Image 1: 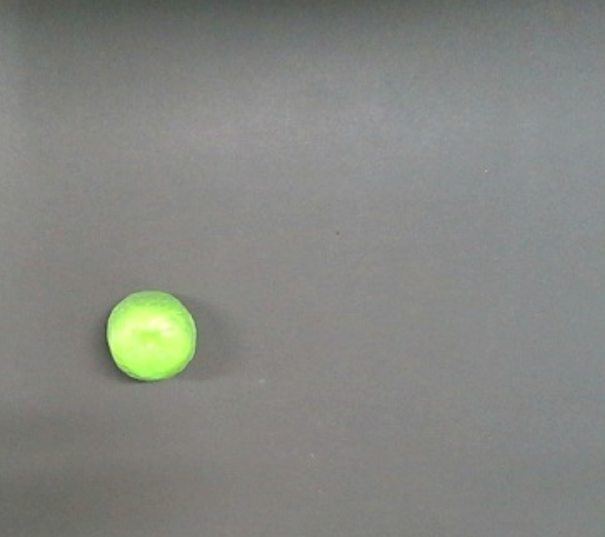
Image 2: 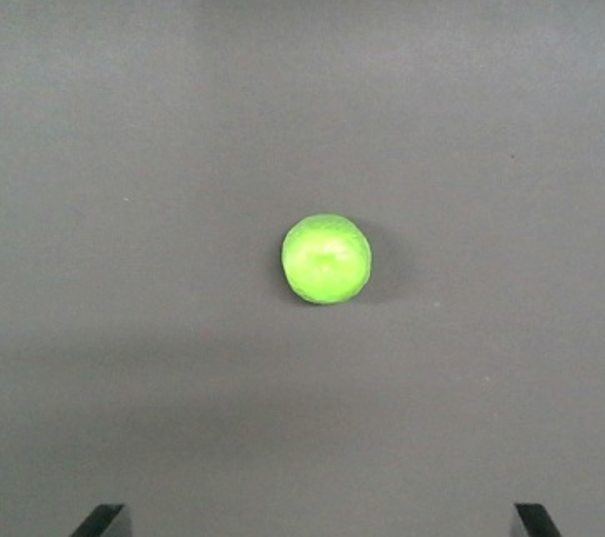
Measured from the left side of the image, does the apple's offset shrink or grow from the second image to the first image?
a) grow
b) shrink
b
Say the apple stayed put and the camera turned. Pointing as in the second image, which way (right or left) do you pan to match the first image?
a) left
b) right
b
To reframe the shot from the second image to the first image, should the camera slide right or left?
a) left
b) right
b
